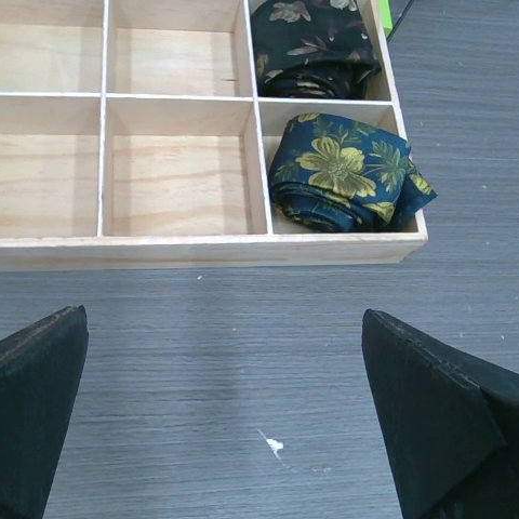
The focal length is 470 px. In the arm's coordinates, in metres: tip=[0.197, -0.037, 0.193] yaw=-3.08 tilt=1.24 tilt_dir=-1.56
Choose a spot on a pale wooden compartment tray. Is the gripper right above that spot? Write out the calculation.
Pale wooden compartment tray: pixel (13, 134)
Spot straight below the gripper: (193, 382)
Gap right in the picture ≈ -0.144 m
Gap up in the picture ≈ 0.183 m
Picture right, in the arm's axes = (cos(yaw), sin(yaw)) = (cos(-3.08), sin(-3.08)) = (-0.998, -0.062)
Picture up, in the arm's axes = (-sin(yaw), cos(yaw)) = (0.062, -0.998)
Move = gap right · picture right + gap up · picture up = -0.144 · (-0.998, -0.062) + 0.183 · (0.062, -0.998) = (0.155, -0.174) m
Goal = tip + move = (0.197, -0.037) + (0.155, -0.174) = (0.352, -0.211) m
Length of the move = √(0.155² + (-0.174)²) = 0.233 m
Lined up (within 0.02 m)? 0.233 ≥ 0.02, so no
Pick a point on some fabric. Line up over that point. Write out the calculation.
Fabric: pixel (347, 183)
Spot straight below the gripper: (193, 382)
Gap right in the picture ≈ 0.092 m
Gap up in the picture ≈ 0.119 m
Picture right, in the arm's axes = (cos(yaw), sin(yaw)) = (cos(-3.08), sin(-3.08)) = (-0.998, -0.062)
Picture up, in the arm's axes = (-sin(yaw), cos(yaw)) = (0.062, -0.998)
Move = gap right · picture right + gap up · picture up = 0.092 · (-0.998, -0.062) + 0.119 · (0.062, -0.998) = (-0.084, -0.124) m
Goal = tip + move = (0.197, -0.037) + (-0.084, -0.124) = (0.113, -0.161) m
Length of the move = √((-0.084)² + (-0.124)²) = 0.150 m
Lined up before moving (within 0.02 m)? 0.150 ≥ 0.02, so no
